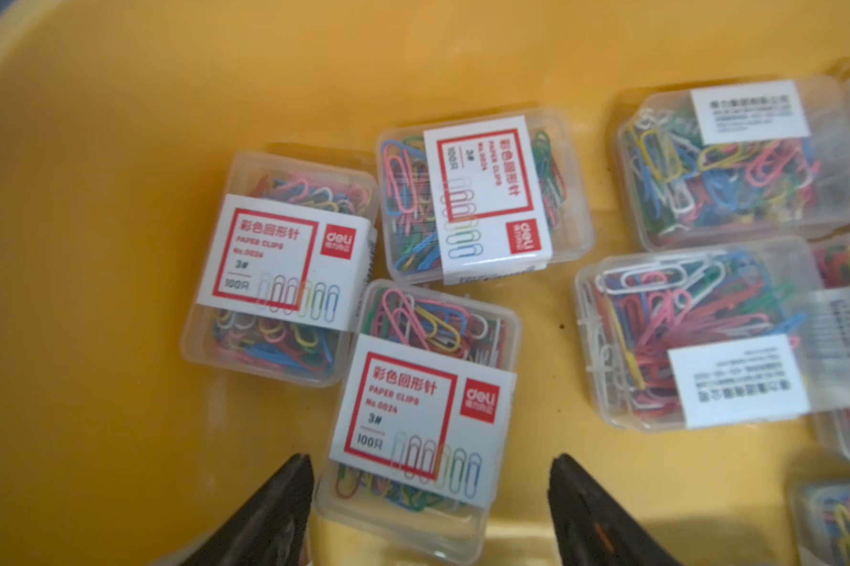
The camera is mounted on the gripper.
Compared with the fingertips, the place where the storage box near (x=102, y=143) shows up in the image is higher.
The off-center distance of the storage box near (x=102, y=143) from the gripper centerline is 8.8 cm left.
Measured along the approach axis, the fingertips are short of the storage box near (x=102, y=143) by 2.9 cm.
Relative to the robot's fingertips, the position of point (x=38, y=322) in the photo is higher.
